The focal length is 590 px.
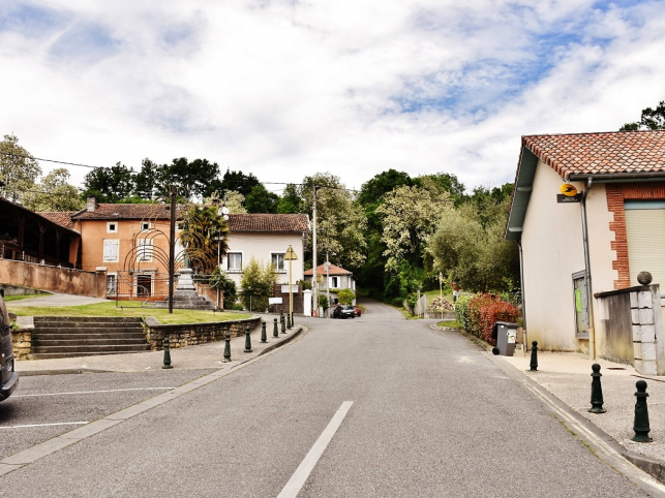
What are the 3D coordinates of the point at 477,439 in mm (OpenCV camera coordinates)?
(1695, 2234, 6906)

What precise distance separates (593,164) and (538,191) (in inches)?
181

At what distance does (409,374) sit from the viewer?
1278cm

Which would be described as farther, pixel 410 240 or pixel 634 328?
pixel 410 240

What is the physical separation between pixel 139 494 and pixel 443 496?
255 cm

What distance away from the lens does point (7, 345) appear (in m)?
8.72

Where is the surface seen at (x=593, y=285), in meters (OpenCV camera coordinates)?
(6.80, 0.96, 15.40)

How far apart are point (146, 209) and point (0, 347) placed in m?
42.7

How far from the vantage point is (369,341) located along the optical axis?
21809 mm

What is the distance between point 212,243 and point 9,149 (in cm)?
2586

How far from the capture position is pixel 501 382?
39.3 ft

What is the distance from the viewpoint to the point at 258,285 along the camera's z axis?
46547 mm

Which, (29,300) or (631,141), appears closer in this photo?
(631,141)

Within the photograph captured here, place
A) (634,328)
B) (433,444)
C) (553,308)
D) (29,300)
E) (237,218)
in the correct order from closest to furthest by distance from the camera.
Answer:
(433,444) < (634,328) < (553,308) < (29,300) < (237,218)

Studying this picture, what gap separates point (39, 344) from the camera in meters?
16.1

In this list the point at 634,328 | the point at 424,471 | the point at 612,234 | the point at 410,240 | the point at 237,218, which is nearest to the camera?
the point at 424,471

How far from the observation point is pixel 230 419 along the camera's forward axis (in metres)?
8.14

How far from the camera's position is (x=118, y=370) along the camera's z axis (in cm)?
1399

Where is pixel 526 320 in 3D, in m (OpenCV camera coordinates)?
(7.53, 2.79, 22.85)

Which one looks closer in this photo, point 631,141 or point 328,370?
point 328,370

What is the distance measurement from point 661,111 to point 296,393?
190 feet

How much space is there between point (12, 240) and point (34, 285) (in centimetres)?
1028

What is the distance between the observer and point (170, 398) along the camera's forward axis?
10.2 m
